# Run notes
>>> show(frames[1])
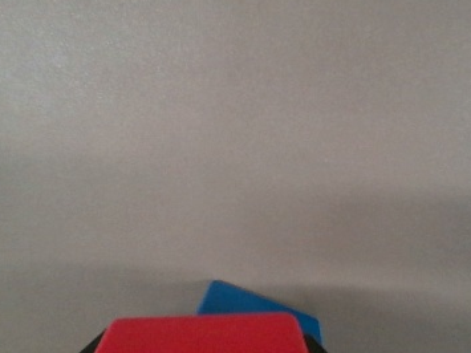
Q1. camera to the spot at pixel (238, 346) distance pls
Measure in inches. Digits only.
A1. 4.9

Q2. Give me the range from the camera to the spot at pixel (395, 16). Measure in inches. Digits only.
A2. 8.2

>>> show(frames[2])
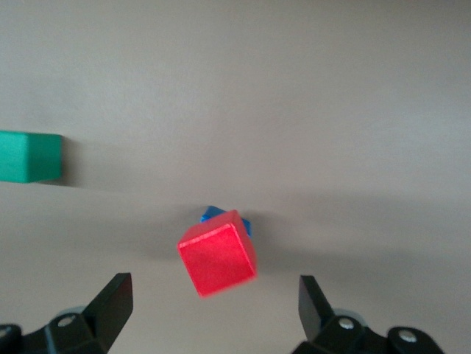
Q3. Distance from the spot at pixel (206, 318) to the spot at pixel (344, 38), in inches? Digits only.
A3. 13.3

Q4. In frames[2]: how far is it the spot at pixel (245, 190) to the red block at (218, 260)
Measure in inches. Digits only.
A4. 4.3

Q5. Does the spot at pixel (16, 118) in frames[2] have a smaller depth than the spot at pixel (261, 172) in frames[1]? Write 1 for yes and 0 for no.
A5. 0

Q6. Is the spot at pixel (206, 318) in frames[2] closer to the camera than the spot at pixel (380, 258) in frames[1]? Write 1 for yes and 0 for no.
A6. 0

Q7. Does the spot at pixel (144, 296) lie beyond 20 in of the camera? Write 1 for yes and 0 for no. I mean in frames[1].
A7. 0

